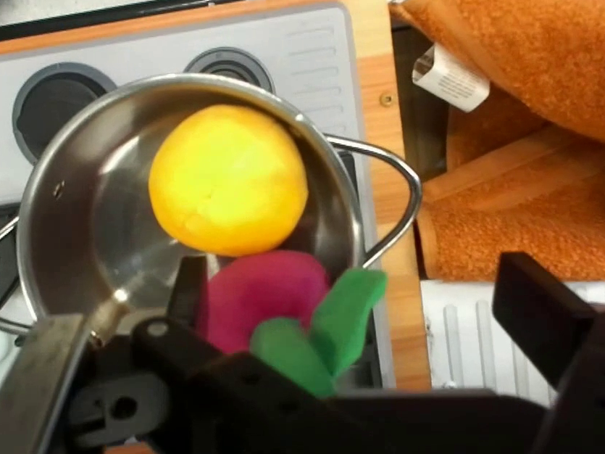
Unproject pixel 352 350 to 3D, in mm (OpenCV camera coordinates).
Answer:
(14, 36, 155)

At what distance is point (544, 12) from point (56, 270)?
0.797 feet

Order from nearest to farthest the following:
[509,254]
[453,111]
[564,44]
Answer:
[509,254]
[564,44]
[453,111]

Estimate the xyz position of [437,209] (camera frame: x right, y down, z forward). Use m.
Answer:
(0.072, -0.010, 0.291)

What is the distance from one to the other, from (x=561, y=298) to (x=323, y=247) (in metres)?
0.10

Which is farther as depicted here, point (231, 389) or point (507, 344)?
point (507, 344)

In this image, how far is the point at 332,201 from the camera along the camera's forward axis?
0.667 feet

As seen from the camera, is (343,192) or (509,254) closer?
(509,254)

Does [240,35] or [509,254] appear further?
[240,35]

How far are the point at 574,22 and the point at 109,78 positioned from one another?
0.22 meters

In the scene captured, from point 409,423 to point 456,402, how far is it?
20 millimetres

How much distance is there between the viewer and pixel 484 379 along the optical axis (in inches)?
11.74

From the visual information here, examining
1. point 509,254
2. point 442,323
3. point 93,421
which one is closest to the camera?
point 93,421

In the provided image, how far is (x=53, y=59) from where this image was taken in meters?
0.25

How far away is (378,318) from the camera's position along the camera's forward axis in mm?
278

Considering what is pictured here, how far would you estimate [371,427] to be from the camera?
8.2cm

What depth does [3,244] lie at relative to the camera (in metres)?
0.25

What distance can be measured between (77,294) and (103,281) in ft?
0.06

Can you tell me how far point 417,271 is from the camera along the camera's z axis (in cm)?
28.9

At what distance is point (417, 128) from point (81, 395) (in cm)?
29.0

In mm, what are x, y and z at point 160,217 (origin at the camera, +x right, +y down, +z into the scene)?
(-53, -4, 196)

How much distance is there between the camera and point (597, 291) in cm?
29.1

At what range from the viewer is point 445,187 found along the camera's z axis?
337mm
